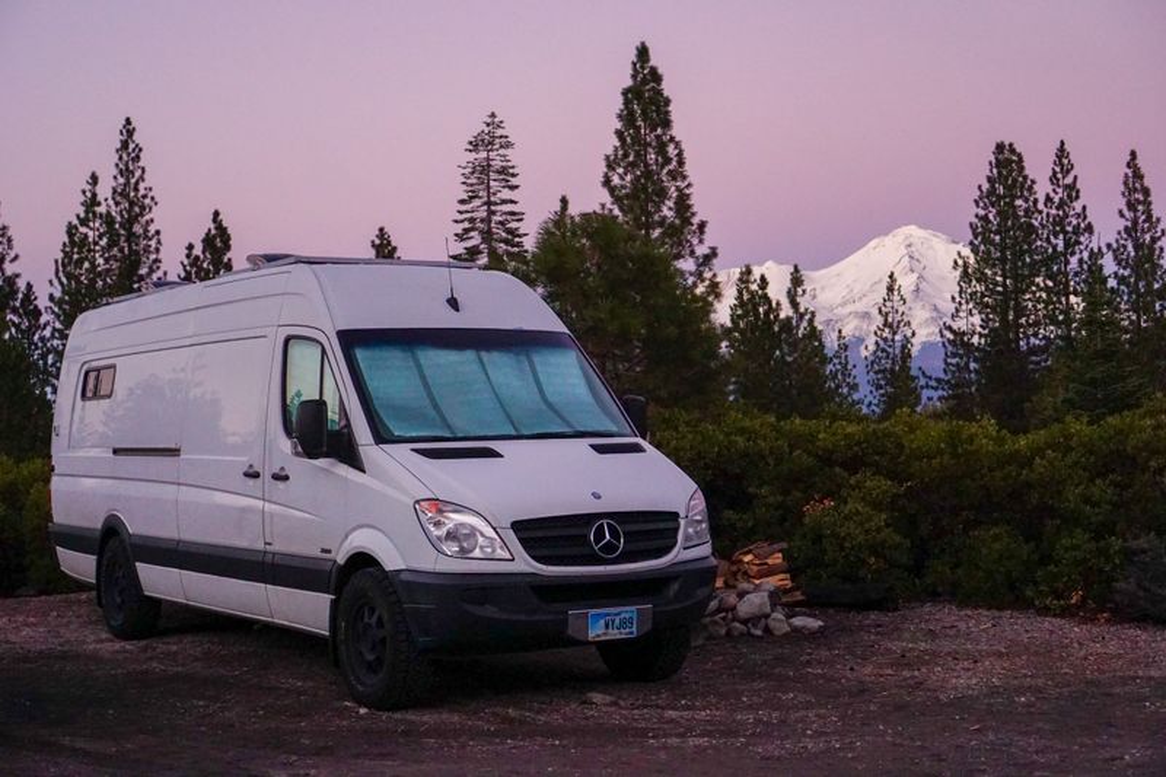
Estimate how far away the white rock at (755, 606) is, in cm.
1239.1
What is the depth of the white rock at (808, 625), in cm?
1235.2
